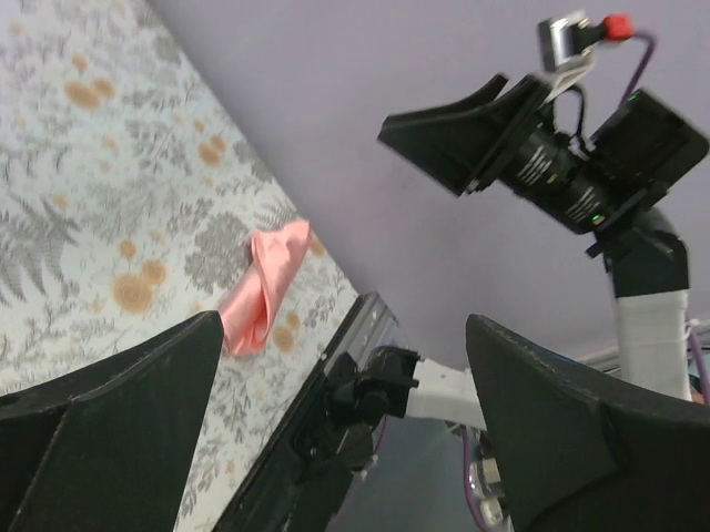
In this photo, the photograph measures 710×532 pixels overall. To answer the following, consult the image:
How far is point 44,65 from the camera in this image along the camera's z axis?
0.51m

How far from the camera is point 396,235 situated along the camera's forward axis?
31.39 inches

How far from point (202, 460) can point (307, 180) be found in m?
0.51

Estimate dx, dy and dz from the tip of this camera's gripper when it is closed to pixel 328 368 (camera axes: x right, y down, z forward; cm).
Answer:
(-2.5, 13.3, 51.9)

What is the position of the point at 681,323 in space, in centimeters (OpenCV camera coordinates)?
(30.3, 4.8, 38.8)

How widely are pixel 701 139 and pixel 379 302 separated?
0.61 meters

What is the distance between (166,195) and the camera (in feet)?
1.86

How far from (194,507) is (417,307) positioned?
544 millimetres

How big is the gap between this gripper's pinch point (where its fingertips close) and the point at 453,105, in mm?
309

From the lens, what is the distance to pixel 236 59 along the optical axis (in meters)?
0.75

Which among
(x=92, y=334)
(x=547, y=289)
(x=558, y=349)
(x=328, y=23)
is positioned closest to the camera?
(x=92, y=334)

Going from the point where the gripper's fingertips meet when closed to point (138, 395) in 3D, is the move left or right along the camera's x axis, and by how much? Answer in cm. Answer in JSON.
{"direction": "left", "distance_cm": 4.3}

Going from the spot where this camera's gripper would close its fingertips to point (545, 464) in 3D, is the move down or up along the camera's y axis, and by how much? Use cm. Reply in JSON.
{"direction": "down", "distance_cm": 2.3}

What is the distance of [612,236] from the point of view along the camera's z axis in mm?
365

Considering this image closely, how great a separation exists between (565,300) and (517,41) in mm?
430

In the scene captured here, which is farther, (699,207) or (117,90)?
(699,207)

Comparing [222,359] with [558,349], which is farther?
[558,349]

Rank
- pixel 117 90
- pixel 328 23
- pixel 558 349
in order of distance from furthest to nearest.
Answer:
pixel 558 349 > pixel 328 23 > pixel 117 90

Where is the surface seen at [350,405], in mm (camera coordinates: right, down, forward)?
(5, 183, 588)

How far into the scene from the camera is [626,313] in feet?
1.30

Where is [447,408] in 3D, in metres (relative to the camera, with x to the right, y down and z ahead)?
(0.124, 0.170, 0.533)

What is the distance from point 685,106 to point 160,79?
2.438 feet

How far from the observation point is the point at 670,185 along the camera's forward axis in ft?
1.13

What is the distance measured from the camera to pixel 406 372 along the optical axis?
556mm

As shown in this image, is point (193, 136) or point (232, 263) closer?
point (232, 263)

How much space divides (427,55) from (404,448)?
0.63m

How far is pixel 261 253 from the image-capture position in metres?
0.63
